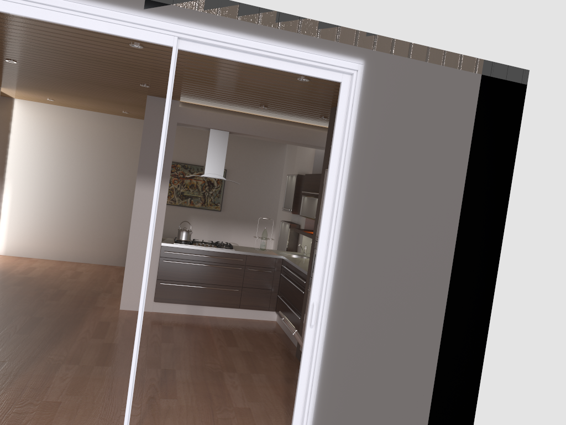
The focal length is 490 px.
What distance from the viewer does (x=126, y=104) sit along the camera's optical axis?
284 inches

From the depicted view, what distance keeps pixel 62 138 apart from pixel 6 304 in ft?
12.4

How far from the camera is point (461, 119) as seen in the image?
10.7 ft

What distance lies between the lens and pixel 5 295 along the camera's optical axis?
607 centimetres

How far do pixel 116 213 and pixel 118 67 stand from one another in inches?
184

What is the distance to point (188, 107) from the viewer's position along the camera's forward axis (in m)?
6.23

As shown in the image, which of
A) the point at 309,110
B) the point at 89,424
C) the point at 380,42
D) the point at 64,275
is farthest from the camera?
the point at 64,275

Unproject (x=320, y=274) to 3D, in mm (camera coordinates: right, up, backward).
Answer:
(241, -402, -3169)

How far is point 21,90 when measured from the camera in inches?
285

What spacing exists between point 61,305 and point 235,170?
426 centimetres

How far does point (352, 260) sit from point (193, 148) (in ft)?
21.4

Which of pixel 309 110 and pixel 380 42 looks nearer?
pixel 380 42

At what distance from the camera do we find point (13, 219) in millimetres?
8495

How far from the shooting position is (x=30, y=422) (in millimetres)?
3240

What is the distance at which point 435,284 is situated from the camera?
3.31 metres

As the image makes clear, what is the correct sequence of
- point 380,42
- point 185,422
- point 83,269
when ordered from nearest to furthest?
point 380,42 → point 185,422 → point 83,269

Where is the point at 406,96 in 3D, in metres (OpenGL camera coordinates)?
(0.80, 0.75, -3.16)

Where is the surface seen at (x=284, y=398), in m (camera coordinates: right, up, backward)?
(0.02, -1.59, -4.19)

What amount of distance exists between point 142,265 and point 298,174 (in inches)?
103

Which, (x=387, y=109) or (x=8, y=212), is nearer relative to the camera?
(x=387, y=109)

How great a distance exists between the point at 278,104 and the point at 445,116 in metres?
2.52

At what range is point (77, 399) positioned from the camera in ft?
12.0

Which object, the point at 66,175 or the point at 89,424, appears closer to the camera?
the point at 89,424
